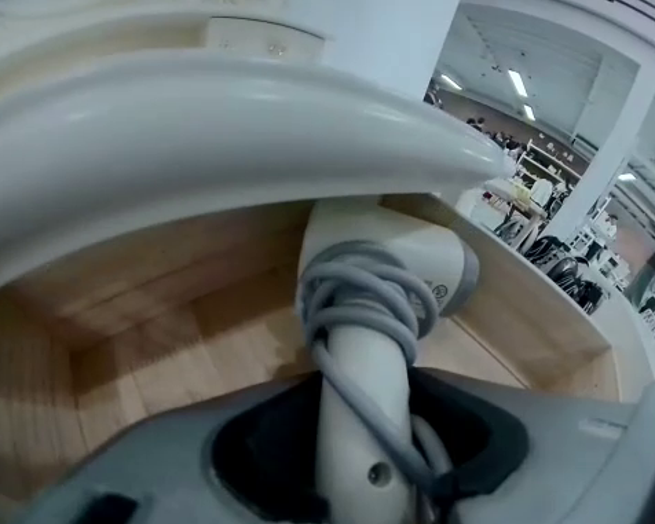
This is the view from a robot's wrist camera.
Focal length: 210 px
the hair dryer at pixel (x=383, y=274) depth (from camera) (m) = 0.093
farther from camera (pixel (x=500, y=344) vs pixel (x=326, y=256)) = pixel (x=500, y=344)
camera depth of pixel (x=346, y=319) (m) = 0.086
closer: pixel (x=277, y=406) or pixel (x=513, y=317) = pixel (x=277, y=406)
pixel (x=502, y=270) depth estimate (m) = 0.139
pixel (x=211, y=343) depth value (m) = 0.119
